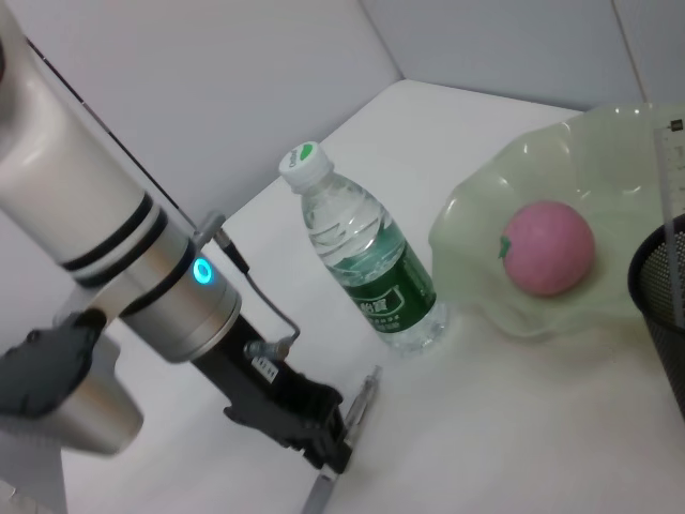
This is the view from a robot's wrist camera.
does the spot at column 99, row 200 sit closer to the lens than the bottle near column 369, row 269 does Yes
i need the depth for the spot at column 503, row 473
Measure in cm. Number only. 38.4
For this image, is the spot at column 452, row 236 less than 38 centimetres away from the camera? No
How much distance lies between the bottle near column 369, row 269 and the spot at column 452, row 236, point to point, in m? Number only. 0.088
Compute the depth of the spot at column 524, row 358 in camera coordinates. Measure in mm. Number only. 438
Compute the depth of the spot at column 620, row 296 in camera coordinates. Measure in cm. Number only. 43.2
